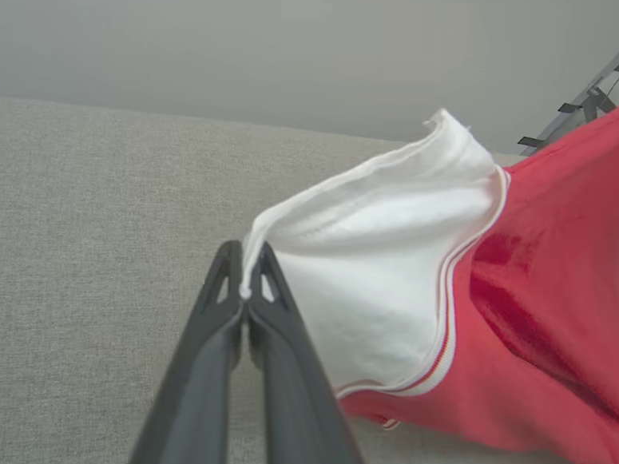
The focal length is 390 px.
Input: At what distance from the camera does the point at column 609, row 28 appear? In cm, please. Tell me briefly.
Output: Estimated at 75.0 cm.
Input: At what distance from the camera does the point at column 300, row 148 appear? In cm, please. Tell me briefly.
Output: Estimated at 46.0 cm.
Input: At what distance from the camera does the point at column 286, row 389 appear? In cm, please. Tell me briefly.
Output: Estimated at 6.6 cm.
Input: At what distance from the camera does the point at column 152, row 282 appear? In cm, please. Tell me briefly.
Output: Estimated at 26.8 cm.
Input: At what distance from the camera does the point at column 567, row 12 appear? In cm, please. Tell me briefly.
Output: Estimated at 70.4 cm.
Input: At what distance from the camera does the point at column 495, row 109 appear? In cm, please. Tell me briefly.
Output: Estimated at 84.2 cm.
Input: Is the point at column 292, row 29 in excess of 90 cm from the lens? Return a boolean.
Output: false
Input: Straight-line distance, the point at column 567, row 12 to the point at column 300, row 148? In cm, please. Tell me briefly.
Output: About 55.8 cm apart.
